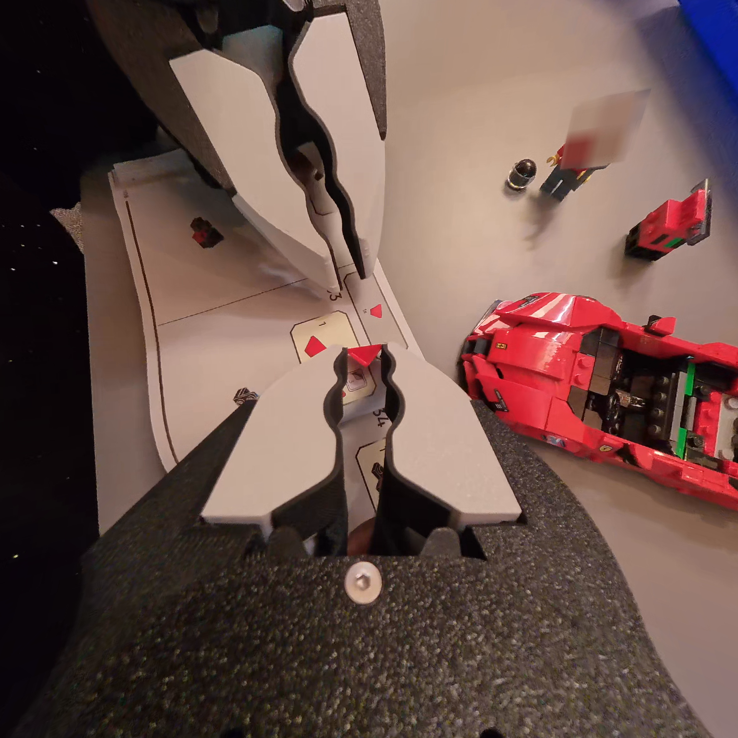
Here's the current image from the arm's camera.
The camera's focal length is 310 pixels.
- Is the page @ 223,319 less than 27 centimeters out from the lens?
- yes
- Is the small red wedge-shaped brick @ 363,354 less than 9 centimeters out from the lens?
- no
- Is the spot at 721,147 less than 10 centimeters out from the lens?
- no
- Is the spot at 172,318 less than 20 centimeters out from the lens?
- yes
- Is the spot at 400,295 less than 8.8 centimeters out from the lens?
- no
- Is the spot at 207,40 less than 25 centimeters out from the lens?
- yes
